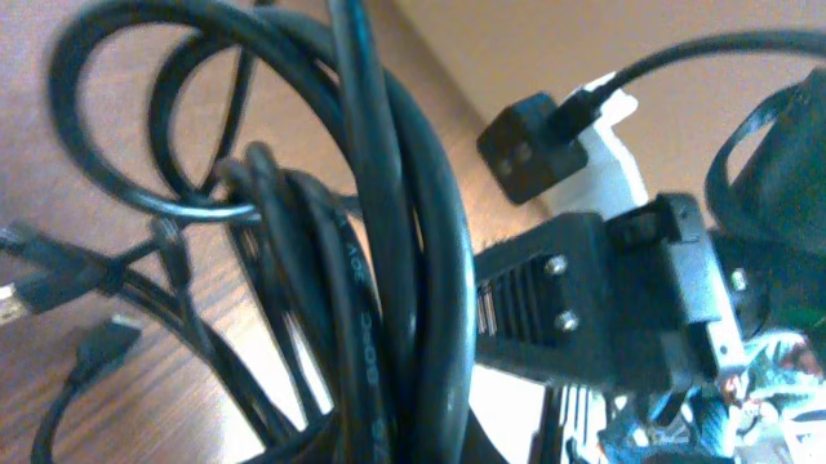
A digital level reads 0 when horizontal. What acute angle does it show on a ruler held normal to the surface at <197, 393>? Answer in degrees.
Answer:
90
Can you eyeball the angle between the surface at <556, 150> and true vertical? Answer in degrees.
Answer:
32
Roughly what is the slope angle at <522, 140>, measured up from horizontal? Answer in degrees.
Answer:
62
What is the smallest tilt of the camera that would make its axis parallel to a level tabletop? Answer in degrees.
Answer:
35
